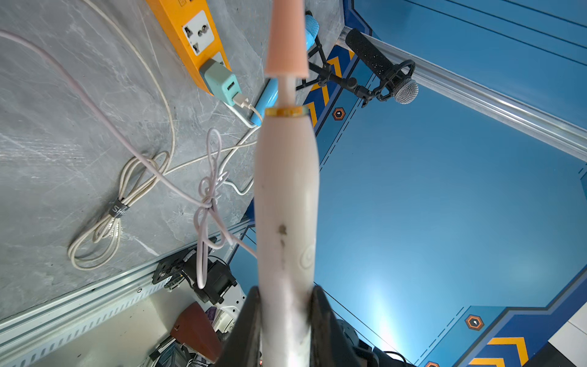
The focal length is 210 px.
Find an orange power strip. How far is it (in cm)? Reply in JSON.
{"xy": [170, 25], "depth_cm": 21.9}
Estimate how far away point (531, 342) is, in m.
0.57
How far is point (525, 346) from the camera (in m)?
0.58
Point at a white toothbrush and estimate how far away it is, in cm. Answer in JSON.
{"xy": [285, 206], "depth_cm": 6.6}
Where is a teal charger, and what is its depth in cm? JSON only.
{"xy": [220, 82], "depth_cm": 25.6}
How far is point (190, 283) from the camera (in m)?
0.53
